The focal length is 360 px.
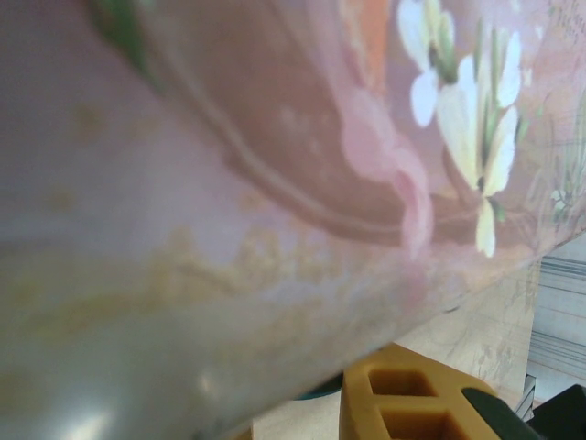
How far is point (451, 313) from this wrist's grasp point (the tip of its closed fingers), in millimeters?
217

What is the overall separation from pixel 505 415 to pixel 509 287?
1.235 feet

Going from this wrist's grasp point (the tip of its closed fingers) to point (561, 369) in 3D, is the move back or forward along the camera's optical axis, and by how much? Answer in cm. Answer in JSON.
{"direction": "forward", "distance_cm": 42.2}

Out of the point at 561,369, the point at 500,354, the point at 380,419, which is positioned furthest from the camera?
the point at 561,369

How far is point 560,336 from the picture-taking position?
51.4 cm

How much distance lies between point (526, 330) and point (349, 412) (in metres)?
0.50

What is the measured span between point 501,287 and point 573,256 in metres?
0.24

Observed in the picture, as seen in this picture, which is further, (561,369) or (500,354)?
(561,369)

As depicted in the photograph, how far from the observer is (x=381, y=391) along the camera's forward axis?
0.239 feet

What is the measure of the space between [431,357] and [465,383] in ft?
0.70

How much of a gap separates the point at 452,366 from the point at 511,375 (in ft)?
0.68

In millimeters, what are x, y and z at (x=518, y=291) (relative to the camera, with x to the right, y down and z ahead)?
(261, 83, 402)

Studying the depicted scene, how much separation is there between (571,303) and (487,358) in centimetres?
25.6

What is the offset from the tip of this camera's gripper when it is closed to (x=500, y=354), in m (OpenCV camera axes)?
(0.227, 0.113, 0.288)

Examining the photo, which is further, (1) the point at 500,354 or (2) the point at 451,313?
(1) the point at 500,354

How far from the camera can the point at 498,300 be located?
35.2cm

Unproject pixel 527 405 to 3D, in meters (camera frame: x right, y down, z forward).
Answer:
(0.352, 0.277, 0.521)

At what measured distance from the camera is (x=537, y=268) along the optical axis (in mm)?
453

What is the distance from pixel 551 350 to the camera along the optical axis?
52.3 cm

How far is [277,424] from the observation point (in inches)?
5.90

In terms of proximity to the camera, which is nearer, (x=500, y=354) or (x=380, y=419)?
(x=380, y=419)

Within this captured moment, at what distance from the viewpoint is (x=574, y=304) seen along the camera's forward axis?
50.0 centimetres

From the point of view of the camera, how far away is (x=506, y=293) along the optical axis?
0.37m

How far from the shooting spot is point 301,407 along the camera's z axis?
0.16 meters

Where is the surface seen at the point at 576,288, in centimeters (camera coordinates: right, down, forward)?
(40.4, 9.9, 49.7)

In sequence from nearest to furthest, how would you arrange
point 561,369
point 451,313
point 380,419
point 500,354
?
point 380,419 → point 451,313 → point 500,354 → point 561,369
